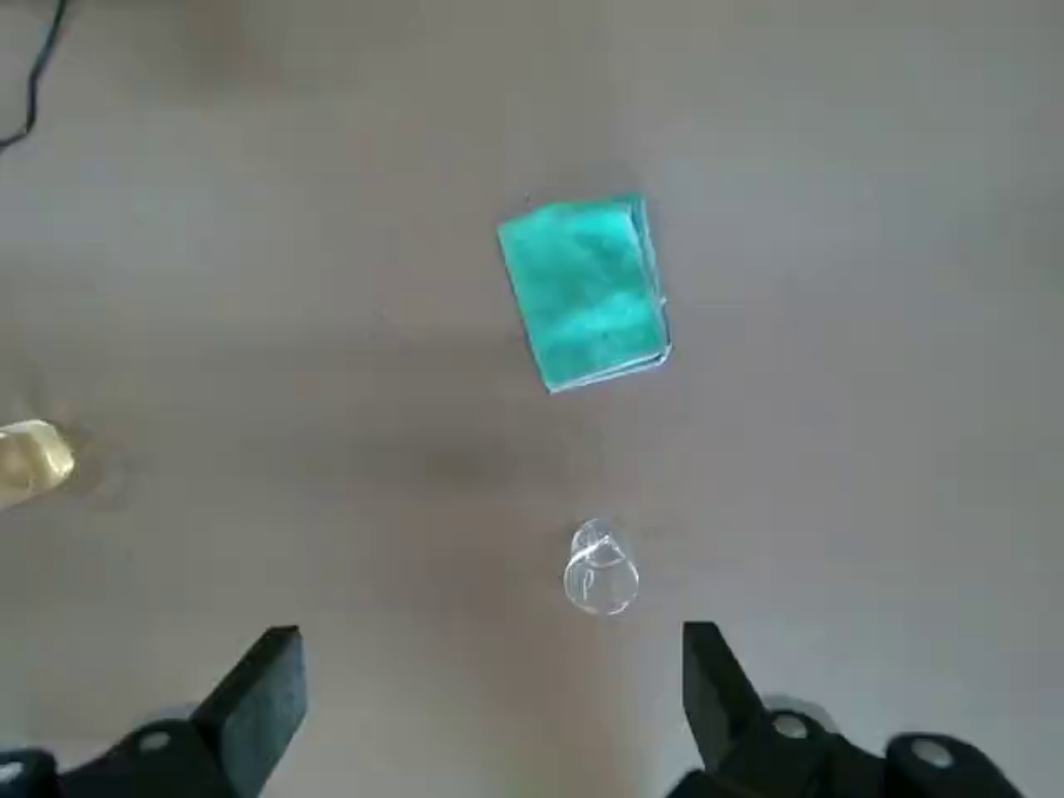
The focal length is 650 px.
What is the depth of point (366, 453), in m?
0.589
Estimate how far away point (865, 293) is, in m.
0.518
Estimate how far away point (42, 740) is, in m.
0.694
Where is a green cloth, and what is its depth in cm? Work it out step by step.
Location: (582, 266)
Edge pixels: (567, 203), (610, 375)
Apparent size = sqrt((610 - 567)^2 + (375 - 203)^2) = 177 px
True size ≈ 14.4 cm
Depth = focal length * true size / apparent size = 650 * 14.4 / 177 = 52.9 cm
